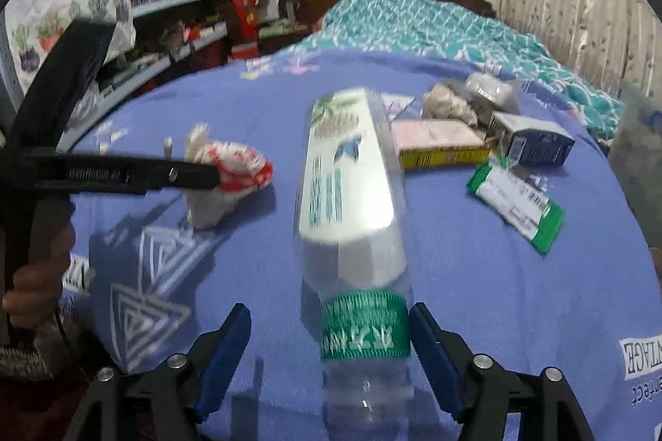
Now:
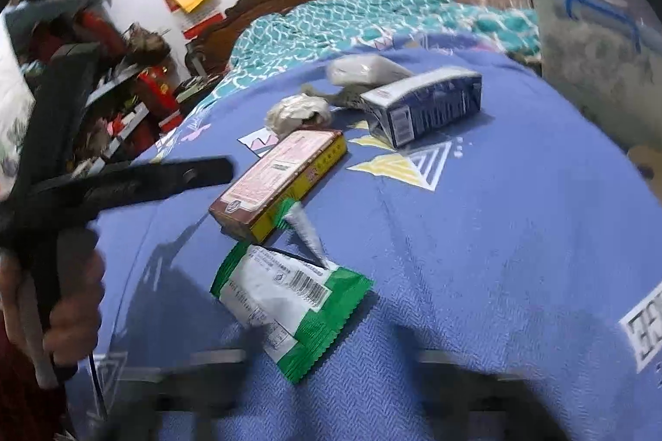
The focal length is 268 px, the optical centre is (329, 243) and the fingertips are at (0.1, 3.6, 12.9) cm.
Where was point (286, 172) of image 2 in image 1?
[433, 142]
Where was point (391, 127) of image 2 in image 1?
[509, 147]
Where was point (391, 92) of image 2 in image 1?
[516, 122]
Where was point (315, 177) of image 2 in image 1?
[450, 161]
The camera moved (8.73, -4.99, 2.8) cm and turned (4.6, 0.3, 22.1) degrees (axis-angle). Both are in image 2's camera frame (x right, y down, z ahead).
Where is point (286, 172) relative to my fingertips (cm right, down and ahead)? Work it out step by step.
Same point in image 1: (433, 142)
Lens distortion: too large to triangulate
Estimated depth ≈ 19.6 cm
Right of the camera ≈ -3.3 cm
Down from the camera ≈ -5.4 cm
Offset = (right, down, depth) − fingertips = (-3.3, -5.4, 19.6) − (0.1, 3.6, 12.9) = (-3.4, -9.0, 6.7) cm
Between the fingers? no
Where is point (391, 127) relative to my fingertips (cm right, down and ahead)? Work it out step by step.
Same point in image 1: (509, 147)
Lens distortion: too large to triangulate
Estimated depth ≈ 20.4 cm
Right of the camera ≈ 5.2 cm
Down from the camera ≈ -9.7 cm
Offset = (right, down, depth) − fingertips = (5.2, -9.7, 20.4) − (0.1, 3.6, 12.9) = (5.1, -13.3, 7.5) cm
Between the fingers? no
